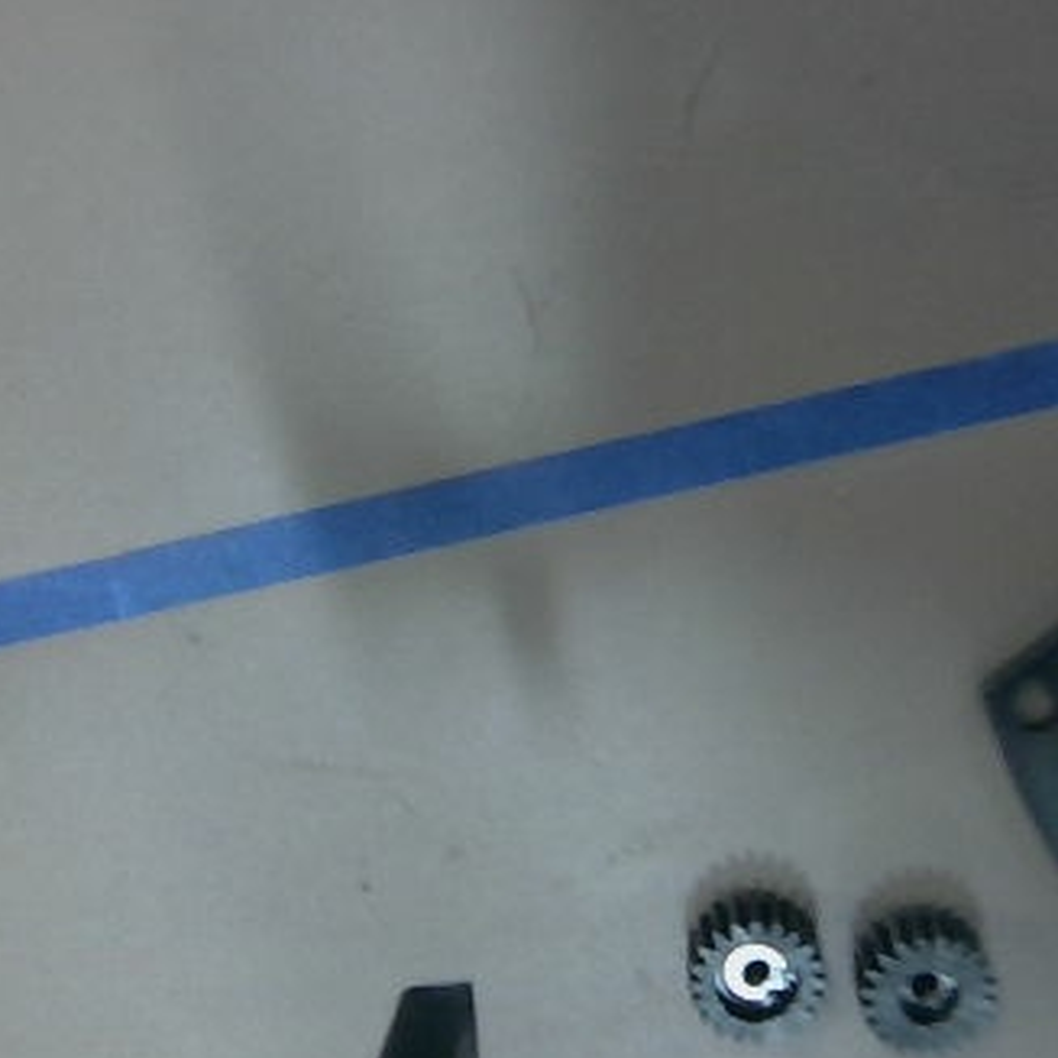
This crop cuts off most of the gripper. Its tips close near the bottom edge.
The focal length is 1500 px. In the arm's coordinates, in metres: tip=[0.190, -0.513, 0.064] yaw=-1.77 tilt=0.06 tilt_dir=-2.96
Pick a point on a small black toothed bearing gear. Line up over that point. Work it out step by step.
Small black toothed bearing gear: at (758, 975)
Spot straight below the gripper: (728, 802)
Offset right in the image ≈ 0.004 m
Offset up in the image ≈ -0.029 m
Image right, in the arm's axes = (cos(yaw), sin(yaw)) = (cos(-1.77), sin(-1.77)) = (-0.198, -0.980)
Image up, in the arm's axes = (-sin(yaw), cos(yaw)) = (0.980, -0.198)
Move = offset right × image right + offset up × image up = 0.004 × (-0.198, -0.980) + (-0.029) × (0.980, -0.198) = (-0.029, 0.002) m
New position = tip + move = (0.190, -0.513) + (-0.029, 0.002) = (0.161, -0.511) m
Length of the move = √((-0.029)² + 0.002²) = 0.029 m
Lined up already (within 0.02 m)? 0.029 ≥ 0.02, so no
